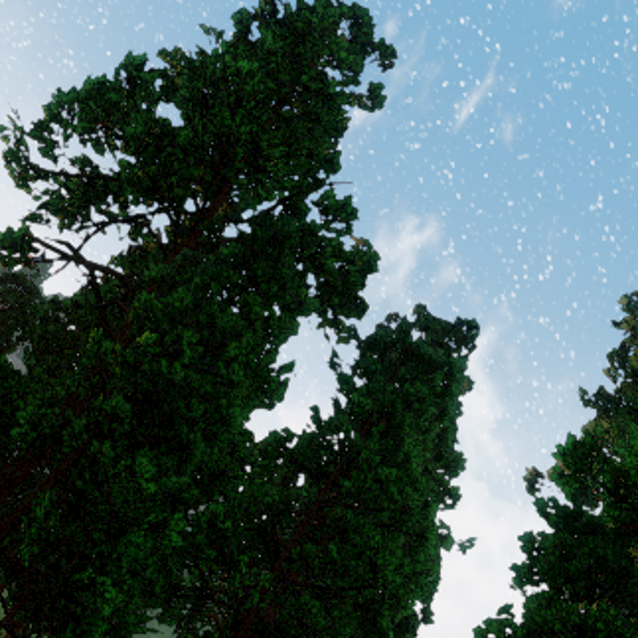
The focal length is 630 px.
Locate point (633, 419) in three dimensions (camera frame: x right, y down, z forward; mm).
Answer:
(26048, 7971, 56553)

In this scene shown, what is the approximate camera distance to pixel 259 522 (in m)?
25.9

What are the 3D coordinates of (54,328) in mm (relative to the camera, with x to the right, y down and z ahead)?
(-17135, 454, 39788)

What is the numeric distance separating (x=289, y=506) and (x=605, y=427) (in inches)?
1533

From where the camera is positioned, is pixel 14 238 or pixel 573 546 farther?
pixel 14 238

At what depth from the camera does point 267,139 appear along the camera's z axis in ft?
86.9

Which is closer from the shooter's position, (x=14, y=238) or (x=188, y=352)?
(x=188, y=352)

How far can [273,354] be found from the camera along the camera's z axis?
2726 cm

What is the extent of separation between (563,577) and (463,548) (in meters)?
22.7

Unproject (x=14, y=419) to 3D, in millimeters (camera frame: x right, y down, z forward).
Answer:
(-10754, 3409, 22039)

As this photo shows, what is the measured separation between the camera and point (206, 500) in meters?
20.7

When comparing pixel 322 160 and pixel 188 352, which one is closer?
pixel 188 352

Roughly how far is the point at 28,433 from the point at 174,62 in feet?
71.5

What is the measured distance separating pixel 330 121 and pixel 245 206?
7872 millimetres

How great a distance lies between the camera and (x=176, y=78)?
34.1m

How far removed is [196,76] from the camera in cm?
2852

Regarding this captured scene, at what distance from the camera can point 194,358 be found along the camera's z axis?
22.9m

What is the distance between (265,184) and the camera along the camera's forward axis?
25229 mm

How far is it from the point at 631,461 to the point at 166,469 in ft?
46.5

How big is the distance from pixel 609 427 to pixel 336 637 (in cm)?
4078

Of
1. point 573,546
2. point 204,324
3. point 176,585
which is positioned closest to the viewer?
point 573,546

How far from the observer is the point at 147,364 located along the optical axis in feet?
69.7

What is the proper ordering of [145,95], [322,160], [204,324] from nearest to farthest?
[204,324] → [322,160] → [145,95]
